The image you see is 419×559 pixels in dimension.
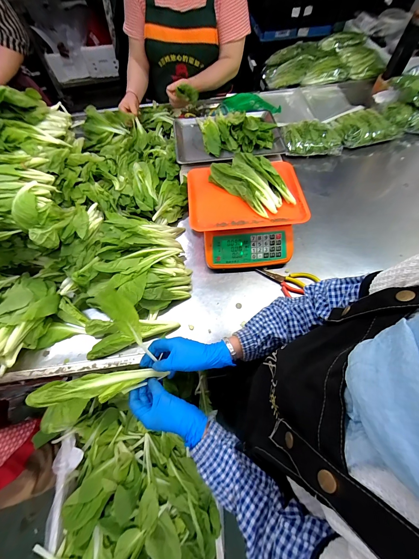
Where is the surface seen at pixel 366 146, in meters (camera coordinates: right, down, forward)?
(0.549, -0.467, 0.860)

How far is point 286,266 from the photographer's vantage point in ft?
2.221

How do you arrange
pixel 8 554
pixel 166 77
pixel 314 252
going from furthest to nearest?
pixel 8 554, pixel 166 77, pixel 314 252

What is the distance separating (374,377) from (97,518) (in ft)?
2.507

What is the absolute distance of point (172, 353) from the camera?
0.438 m

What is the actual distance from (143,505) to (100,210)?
2.486ft

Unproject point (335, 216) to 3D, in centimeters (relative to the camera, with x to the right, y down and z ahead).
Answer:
(39.5, -19.8, 77.0)

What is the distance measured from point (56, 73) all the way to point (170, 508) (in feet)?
9.749

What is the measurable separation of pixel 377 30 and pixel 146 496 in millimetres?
1983

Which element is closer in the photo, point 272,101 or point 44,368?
point 44,368

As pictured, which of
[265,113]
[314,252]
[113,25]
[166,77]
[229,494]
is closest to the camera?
[229,494]

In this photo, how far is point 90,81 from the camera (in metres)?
2.072

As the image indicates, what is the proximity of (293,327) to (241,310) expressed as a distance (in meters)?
0.204

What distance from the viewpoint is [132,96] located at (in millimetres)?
903

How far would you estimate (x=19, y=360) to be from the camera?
0.585m

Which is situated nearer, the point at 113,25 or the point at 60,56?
the point at 113,25

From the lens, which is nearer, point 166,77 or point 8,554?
point 166,77

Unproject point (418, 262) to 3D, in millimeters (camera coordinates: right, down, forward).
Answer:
(237, -19, 278)

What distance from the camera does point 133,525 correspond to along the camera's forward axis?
0.583 m

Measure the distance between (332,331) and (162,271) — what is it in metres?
0.433

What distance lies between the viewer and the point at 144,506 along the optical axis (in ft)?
1.921

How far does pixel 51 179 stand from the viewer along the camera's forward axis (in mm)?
606

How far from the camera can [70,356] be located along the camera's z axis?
588 mm
